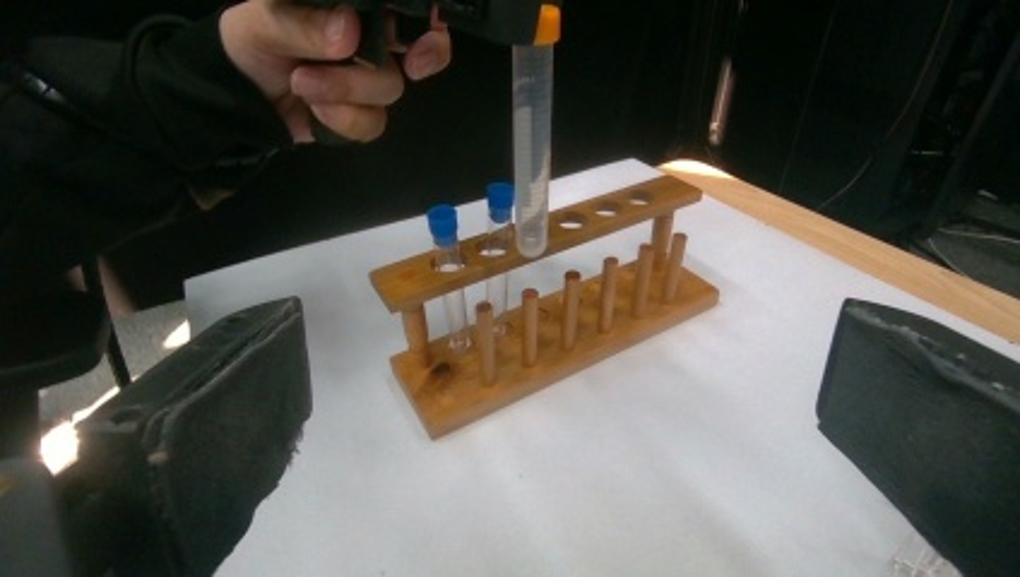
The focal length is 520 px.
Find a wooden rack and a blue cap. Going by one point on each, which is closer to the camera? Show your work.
Wooden rack: at (576, 325), depth ≈ 33.8 cm
Blue cap: at (501, 188), depth ≈ 30.0 cm
Depths: 30.0 < 33.8
Closer to the camera: blue cap
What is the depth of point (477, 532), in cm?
26.2
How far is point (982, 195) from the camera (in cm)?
179.4
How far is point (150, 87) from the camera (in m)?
0.257
